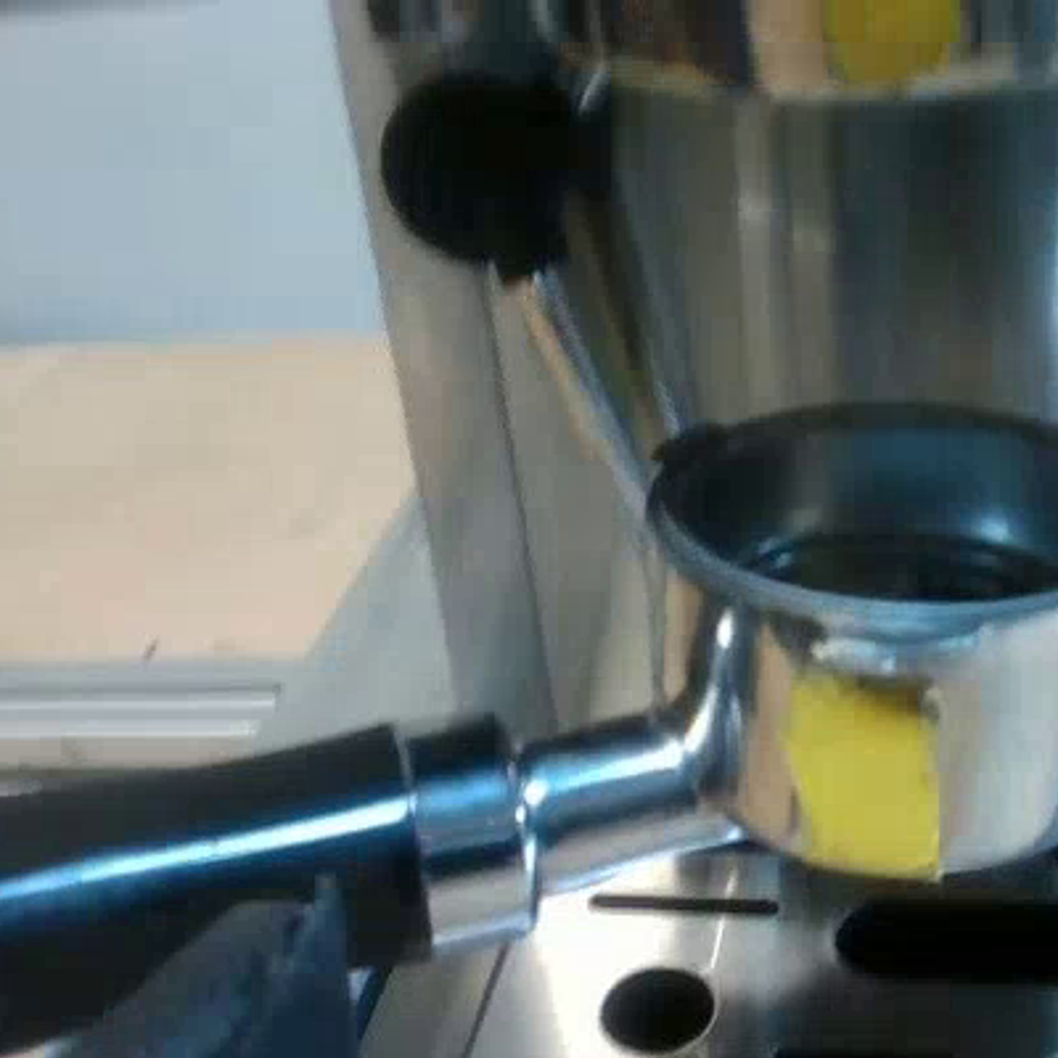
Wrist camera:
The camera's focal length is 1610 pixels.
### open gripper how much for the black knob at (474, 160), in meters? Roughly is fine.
0.03 m

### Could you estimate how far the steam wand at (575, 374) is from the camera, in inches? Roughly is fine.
10 in

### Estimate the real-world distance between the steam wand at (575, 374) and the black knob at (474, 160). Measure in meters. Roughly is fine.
0.04 m

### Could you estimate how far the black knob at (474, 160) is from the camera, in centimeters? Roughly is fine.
24 cm

